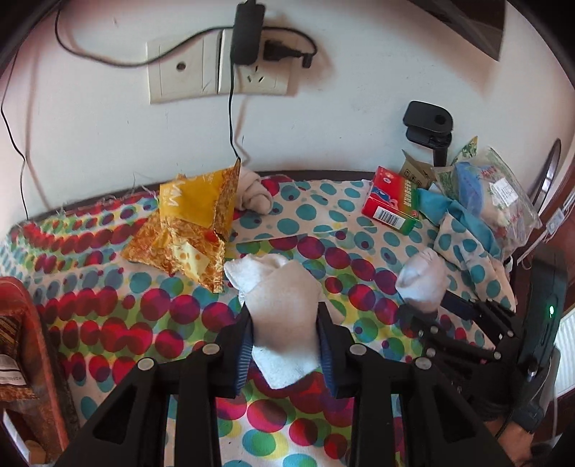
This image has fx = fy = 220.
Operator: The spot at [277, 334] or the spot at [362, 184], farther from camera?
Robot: The spot at [362, 184].
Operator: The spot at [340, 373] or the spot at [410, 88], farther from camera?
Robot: The spot at [410, 88].
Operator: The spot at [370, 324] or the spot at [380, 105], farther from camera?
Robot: The spot at [380, 105].
